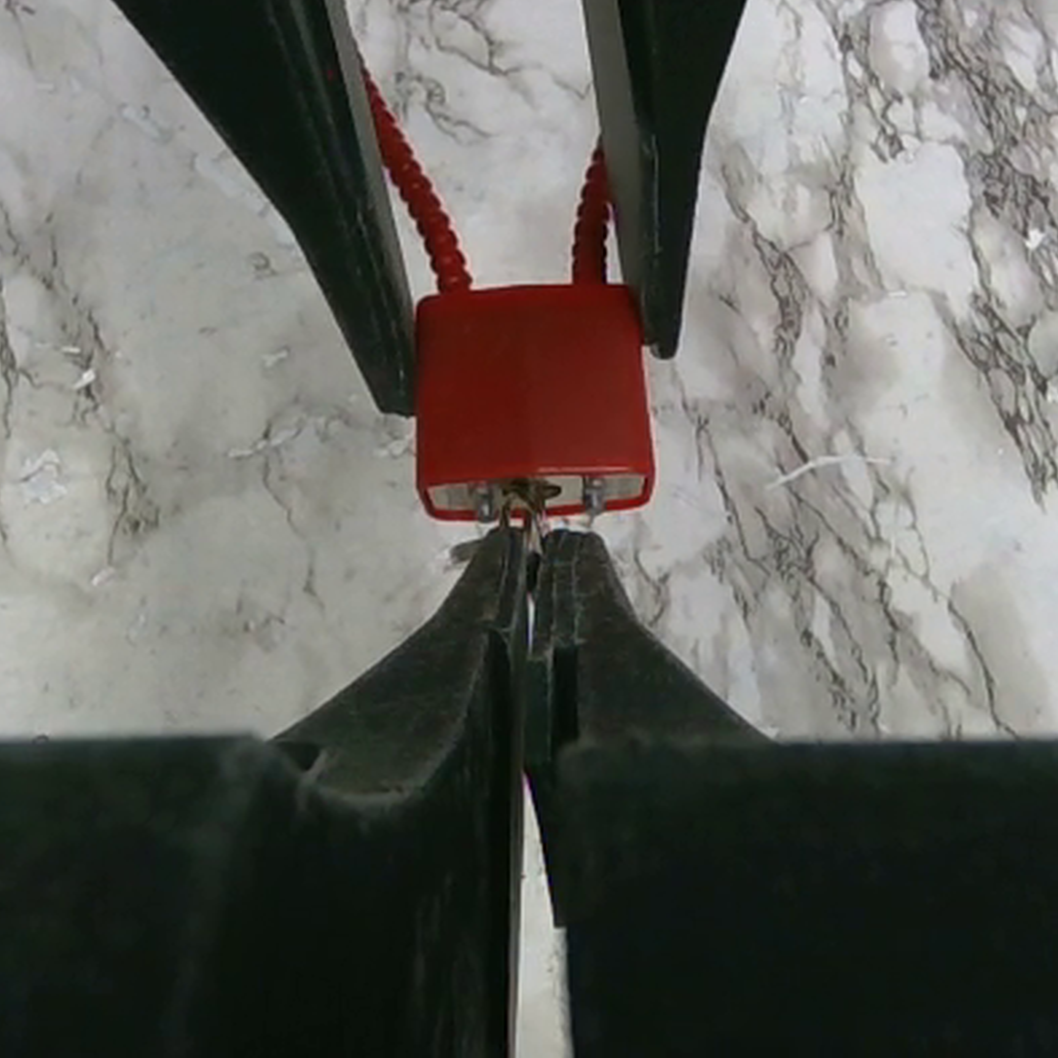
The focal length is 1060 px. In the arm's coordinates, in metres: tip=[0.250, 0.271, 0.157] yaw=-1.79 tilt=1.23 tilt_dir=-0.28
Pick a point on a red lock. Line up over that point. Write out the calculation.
Red lock: at (527, 371)
Spot straight below the gripper: (467, 664)
Offset right in the picture ~ -0.003 m
Offset up in the picture ~ 0.024 m
Picture right, in the arm's axes = (cos(yaw), sin(yaw)) = (cos(-1.79), sin(-1.79)) = (-0.217, -0.976)
Picture up, in the arm's axes = (-sin(yaw), cos(yaw)) = (0.976, -0.217)
Move = offset right * picture right + offset up * picture up = -0.003 * (-0.217, -0.976) + 0.024 * (0.976, -0.217) = (0.024, -0.002) m
Target = tip + move = (0.250, 0.271) + (0.024, -0.002) = (0.274, 0.269) m
Distance to move = sqrt(0.024**2 + (-0.002)**2) = 0.024 m
Lined up before moving (within 0.02 m)? 0.024 >= 0.02, so no
